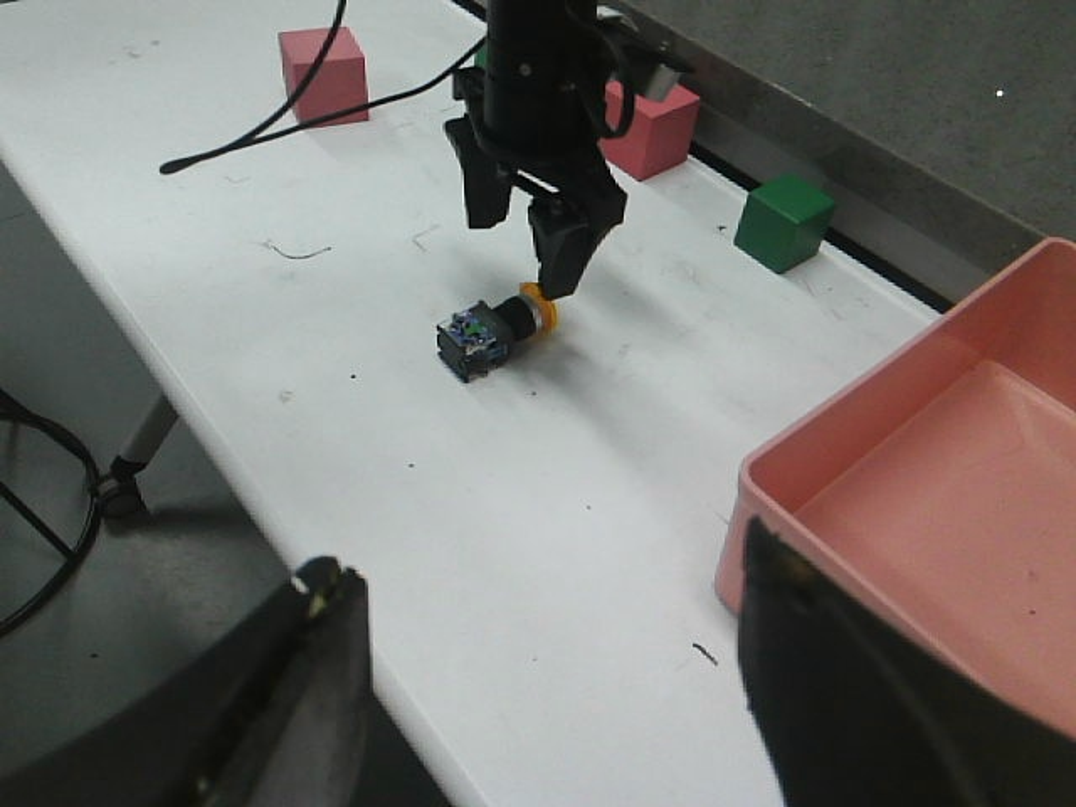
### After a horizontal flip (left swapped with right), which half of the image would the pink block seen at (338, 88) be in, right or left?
right

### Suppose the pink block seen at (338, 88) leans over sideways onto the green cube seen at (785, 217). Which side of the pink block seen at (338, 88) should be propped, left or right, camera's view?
right

